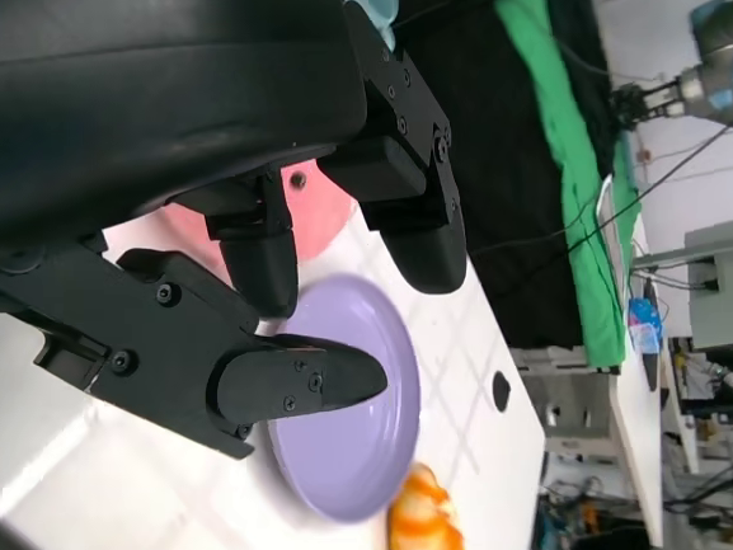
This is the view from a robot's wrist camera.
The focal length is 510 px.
Which lies at a shorter distance from the camera: pixel [482, 423] or pixel [173, 276]?
pixel [173, 276]
Is pixel [496, 277] in excess of 200 cm from the lens?
no
Is pixel [247, 388] in excess of 7 cm from the lens?
yes
